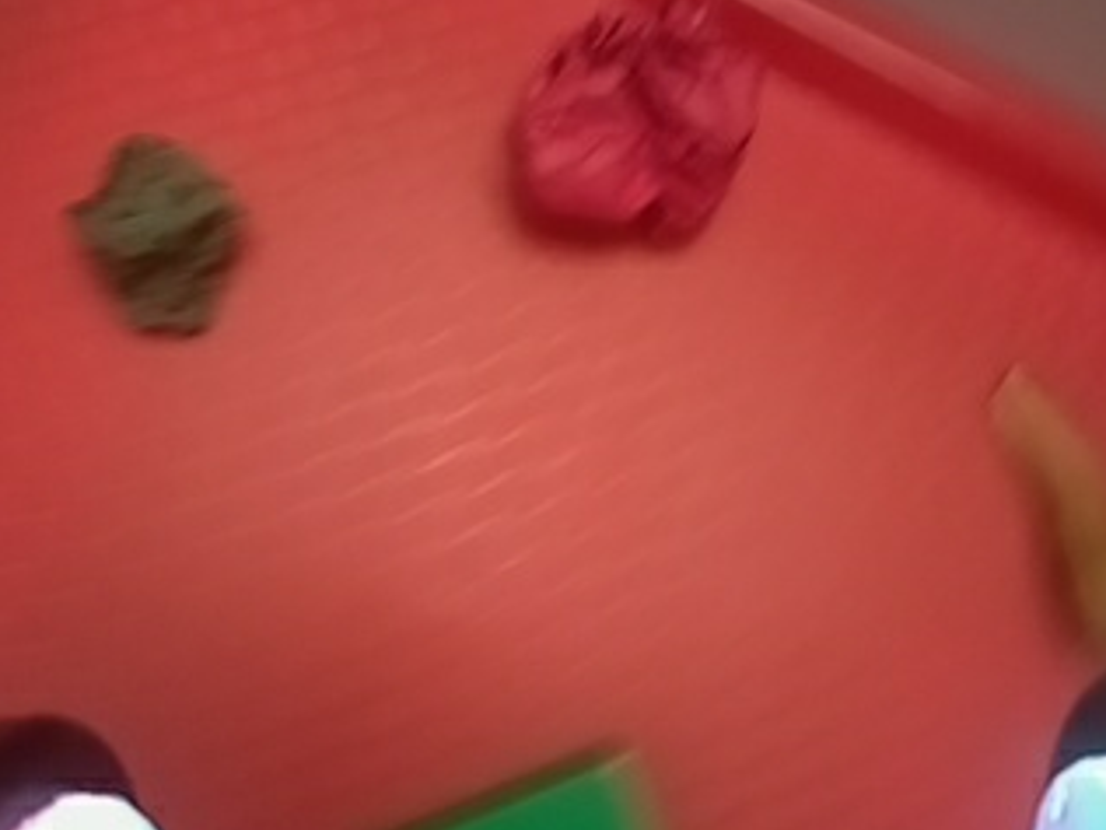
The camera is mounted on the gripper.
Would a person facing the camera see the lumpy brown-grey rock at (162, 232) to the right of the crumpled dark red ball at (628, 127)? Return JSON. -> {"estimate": "yes"}
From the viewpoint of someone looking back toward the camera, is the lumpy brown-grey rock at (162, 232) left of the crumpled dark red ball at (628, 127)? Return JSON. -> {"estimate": "no"}
